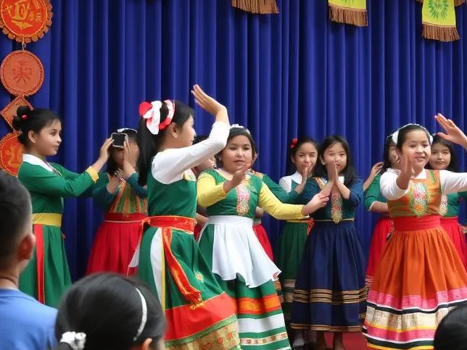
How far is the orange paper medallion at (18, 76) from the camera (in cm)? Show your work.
Edges: (23, 49), (22, 97)
True size ~ 24.4 cm
Size in the image = sqrt((23 - 22)**2 + (97 - 49)**2) = 48 px
Focal length ~ 960 px
Distance from the camera = focal length * true size / size in the image = 960 * 24.4 / 48 = 488.0 cm
